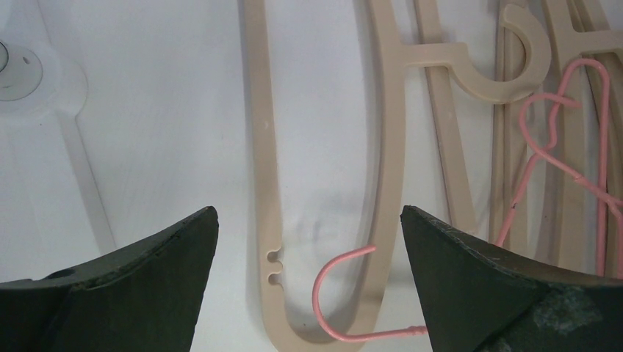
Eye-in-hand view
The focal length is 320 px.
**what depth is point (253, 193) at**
22.8 centimetres

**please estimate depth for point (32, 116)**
19.6 centimetres

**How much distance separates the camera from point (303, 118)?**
24.0 centimetres

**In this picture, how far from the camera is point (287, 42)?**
24.8 centimetres

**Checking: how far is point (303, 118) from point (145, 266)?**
17.4 centimetres

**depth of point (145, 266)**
8.5 centimetres

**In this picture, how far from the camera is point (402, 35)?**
25.9 centimetres

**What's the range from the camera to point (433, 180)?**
24.3 centimetres

